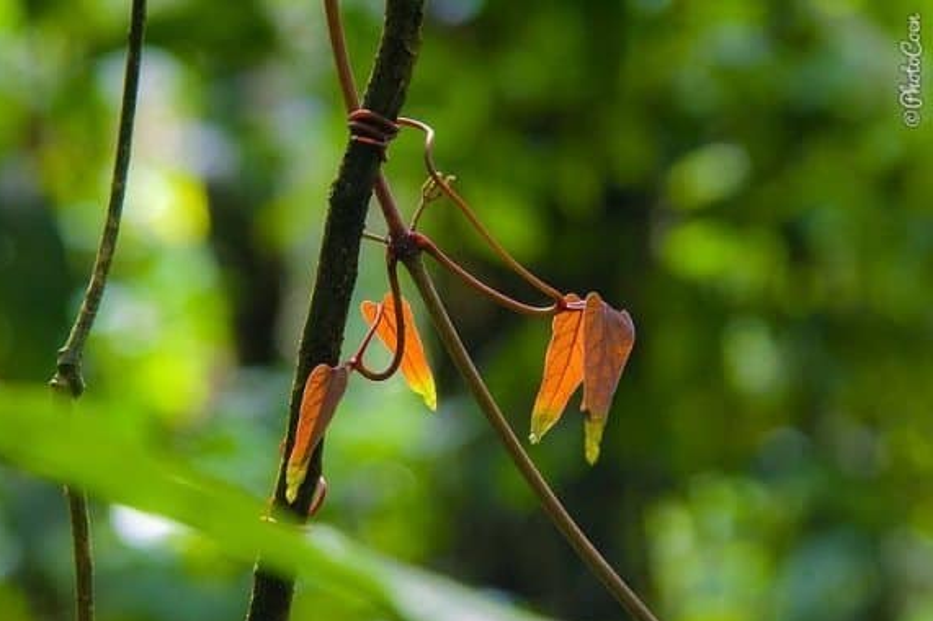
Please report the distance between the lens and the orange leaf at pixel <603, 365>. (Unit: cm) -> 68.4 cm.
